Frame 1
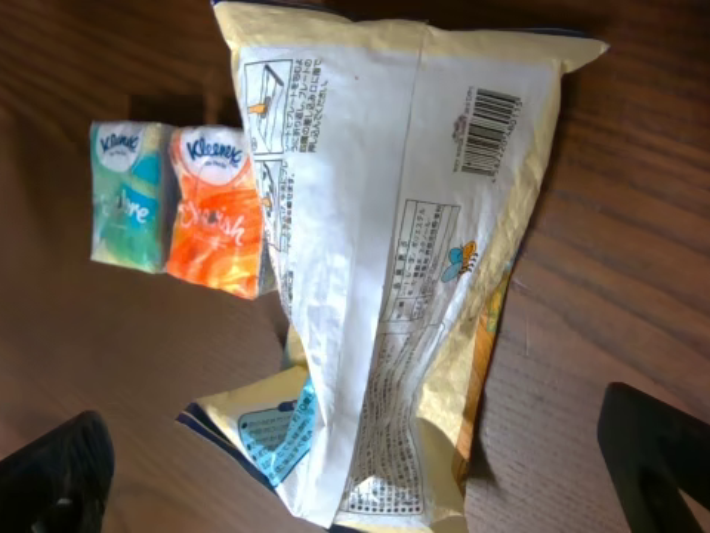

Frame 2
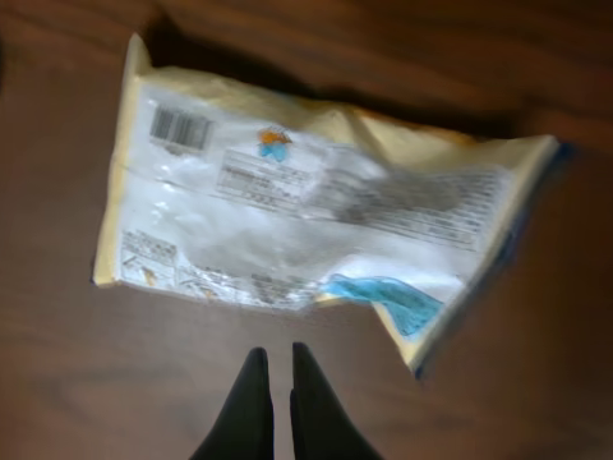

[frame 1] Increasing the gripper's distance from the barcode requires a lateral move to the left.
